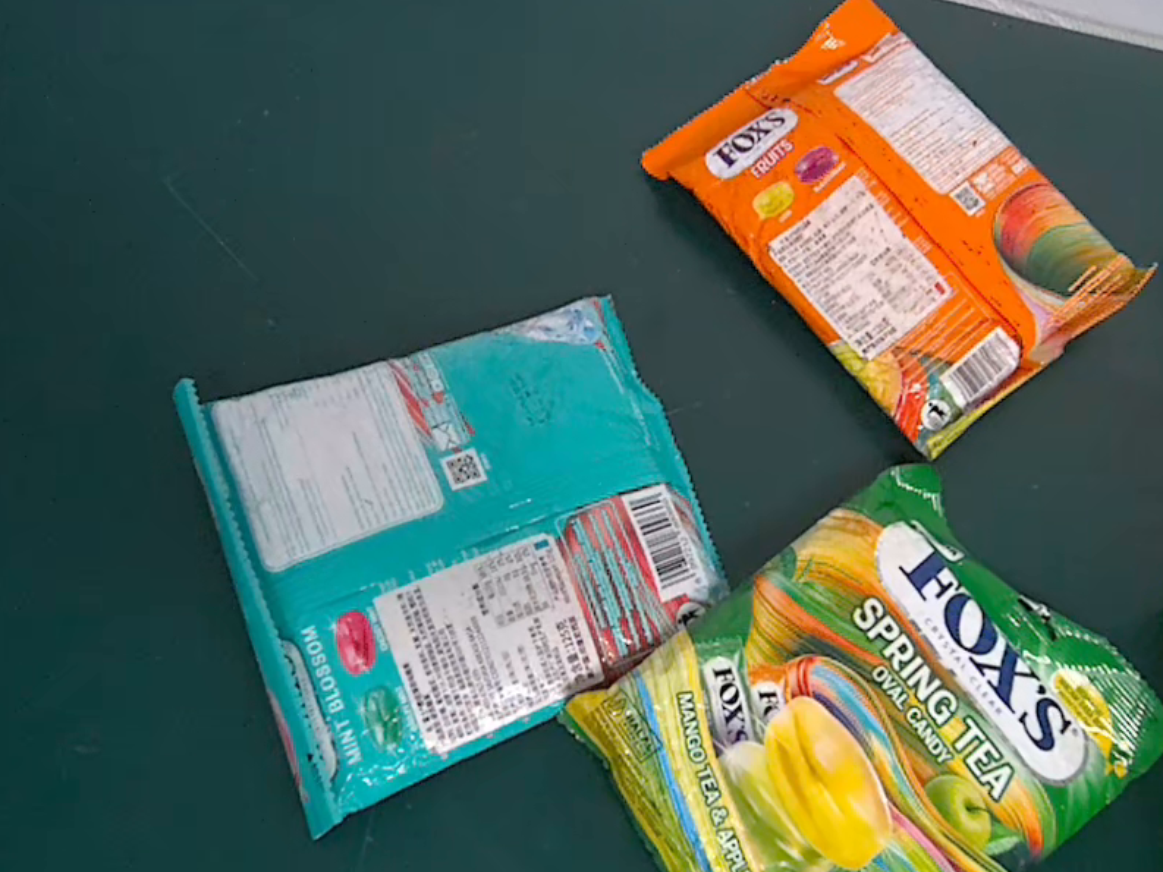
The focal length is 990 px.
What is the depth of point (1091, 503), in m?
0.38
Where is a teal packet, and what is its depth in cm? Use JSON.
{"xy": [455, 497], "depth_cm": 31.4}
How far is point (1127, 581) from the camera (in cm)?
37.2
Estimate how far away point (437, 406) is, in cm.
32.4
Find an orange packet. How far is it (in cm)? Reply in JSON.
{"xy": [934, 258], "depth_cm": 38.2}
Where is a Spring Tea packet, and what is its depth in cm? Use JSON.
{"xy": [876, 729], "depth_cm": 31.7}
